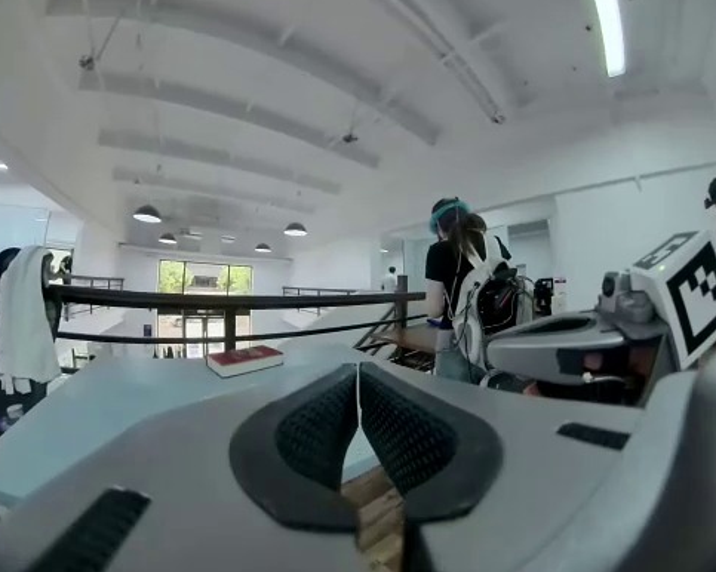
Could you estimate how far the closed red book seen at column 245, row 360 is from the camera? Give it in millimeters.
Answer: I'd say 824 mm.
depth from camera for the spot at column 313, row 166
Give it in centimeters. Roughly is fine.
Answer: Maybe 446 cm.
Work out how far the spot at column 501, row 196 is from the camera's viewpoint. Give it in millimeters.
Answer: The spot at column 501, row 196 sits about 2910 mm away.
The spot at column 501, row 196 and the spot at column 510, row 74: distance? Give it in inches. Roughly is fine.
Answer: 68 in
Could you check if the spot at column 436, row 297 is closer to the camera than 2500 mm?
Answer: Yes
